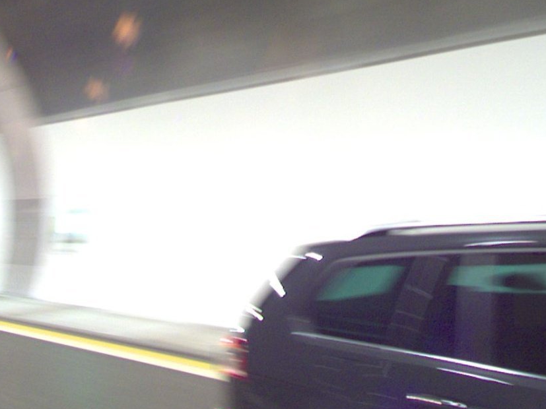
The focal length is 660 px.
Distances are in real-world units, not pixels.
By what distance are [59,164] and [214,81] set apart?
416 cm

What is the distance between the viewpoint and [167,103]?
928 cm

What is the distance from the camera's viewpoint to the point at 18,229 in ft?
40.7

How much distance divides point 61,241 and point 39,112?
221cm

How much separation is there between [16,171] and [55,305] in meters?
3.26

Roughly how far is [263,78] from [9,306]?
5.44 m

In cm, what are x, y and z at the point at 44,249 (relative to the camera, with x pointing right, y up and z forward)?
(-411, -77, 1177)

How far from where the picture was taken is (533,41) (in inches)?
235

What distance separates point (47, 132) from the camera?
11427mm

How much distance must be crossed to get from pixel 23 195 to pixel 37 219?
60 cm

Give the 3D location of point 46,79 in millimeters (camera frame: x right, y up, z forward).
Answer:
(-3738, 2008, 10834)

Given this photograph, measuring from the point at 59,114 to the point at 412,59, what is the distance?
259 inches

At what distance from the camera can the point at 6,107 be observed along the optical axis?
39.3ft

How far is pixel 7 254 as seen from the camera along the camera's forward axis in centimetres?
1271

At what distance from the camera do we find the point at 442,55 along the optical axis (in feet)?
21.5

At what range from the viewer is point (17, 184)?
40.8 feet

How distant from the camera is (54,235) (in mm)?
11576

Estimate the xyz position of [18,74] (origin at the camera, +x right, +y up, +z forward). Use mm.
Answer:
(-4332, 2150, 11175)
